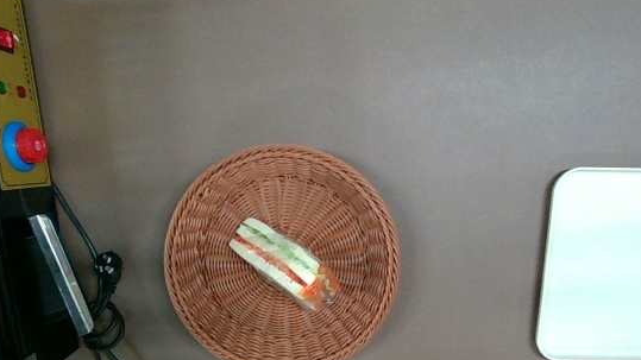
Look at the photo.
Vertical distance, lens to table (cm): 61.0
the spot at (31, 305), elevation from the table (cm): 9.4
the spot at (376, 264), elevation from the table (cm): 3.0
